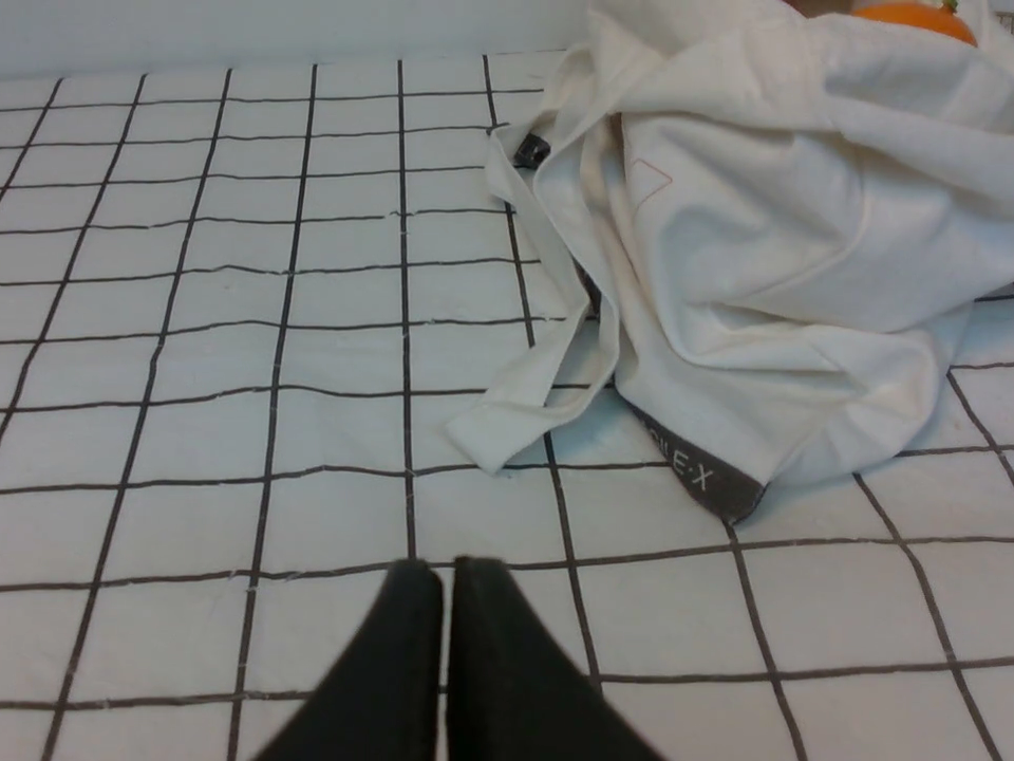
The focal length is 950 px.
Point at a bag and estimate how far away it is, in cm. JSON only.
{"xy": [803, 263], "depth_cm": 30.9}
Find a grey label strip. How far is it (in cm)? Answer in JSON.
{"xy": [696, 481], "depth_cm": 29.8}
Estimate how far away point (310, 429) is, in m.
0.329
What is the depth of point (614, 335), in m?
0.327
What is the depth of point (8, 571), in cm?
28.8
